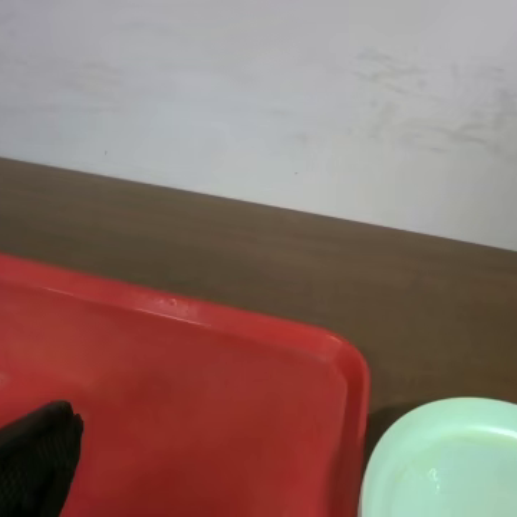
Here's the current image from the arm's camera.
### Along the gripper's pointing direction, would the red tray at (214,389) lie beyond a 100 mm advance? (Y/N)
Y.

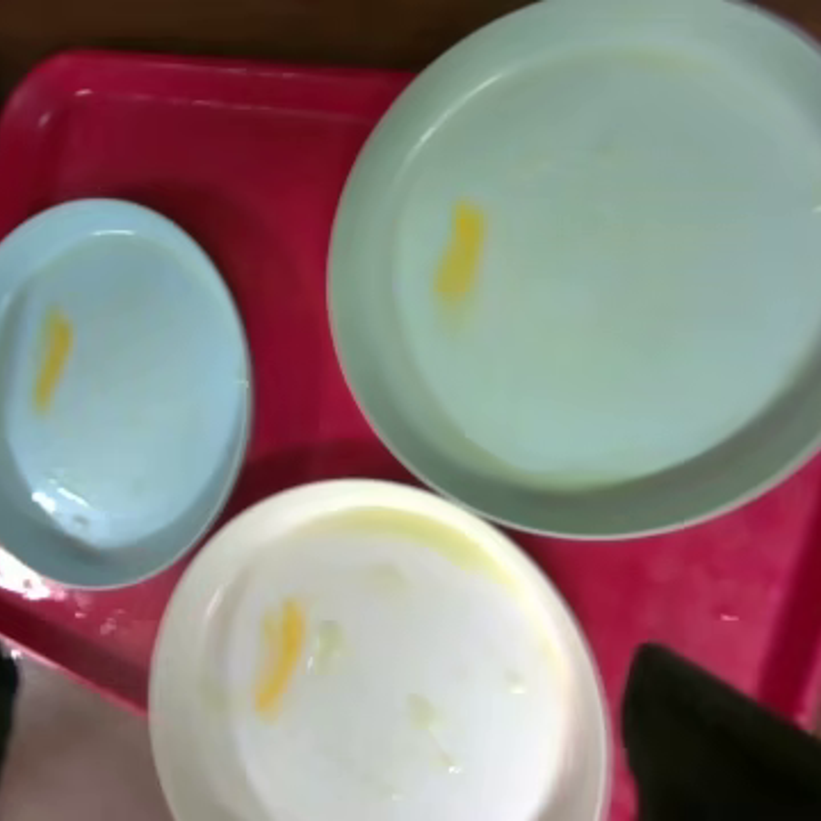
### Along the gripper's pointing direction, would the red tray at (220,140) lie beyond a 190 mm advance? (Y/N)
Y.

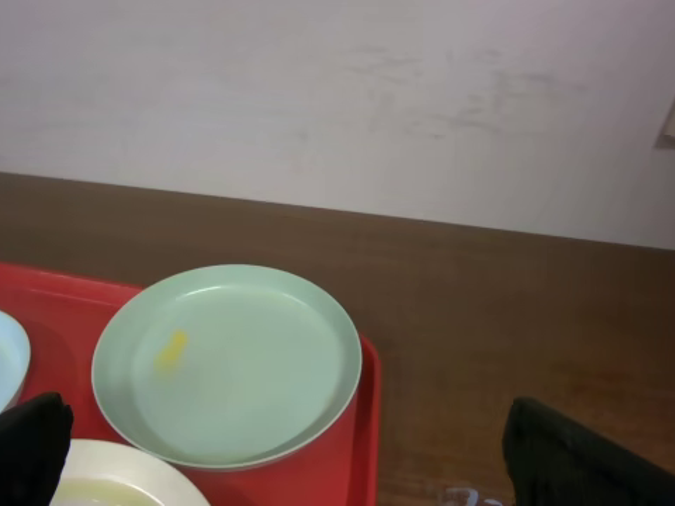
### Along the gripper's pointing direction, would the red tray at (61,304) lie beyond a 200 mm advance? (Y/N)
Y.

